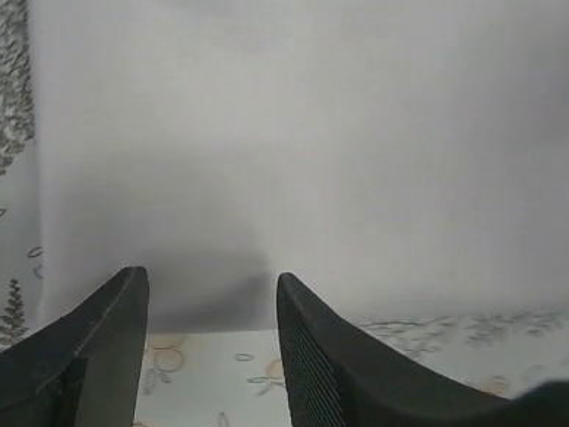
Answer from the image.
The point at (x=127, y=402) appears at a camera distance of 4.6 in.
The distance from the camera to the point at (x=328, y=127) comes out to 6.9 in.
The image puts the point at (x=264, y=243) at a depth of 6.9 in.
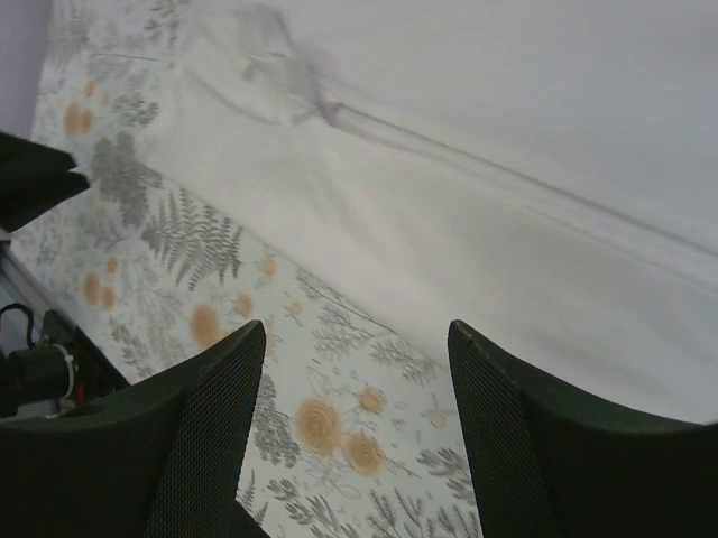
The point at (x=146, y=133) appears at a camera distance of 17.7 in.
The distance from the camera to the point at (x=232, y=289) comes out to 14.7 in.
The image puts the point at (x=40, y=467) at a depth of 2.0 in.
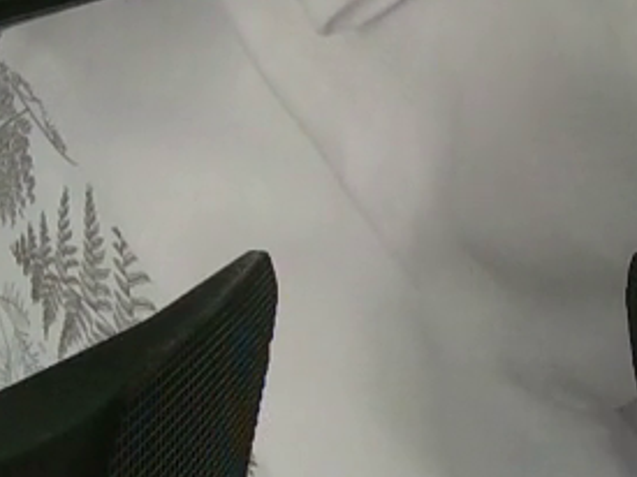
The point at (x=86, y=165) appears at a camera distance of 12.5 in.
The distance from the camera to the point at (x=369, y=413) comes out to 9.0 in.
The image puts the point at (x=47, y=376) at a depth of 4.0 in.
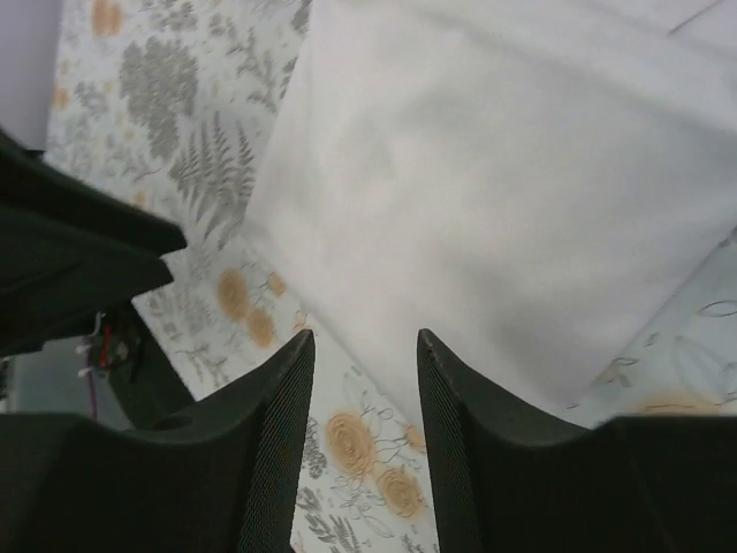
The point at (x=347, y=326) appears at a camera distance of 10.6 in.
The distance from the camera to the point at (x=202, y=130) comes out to 14.1 in.
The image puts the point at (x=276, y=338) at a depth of 12.4 in.
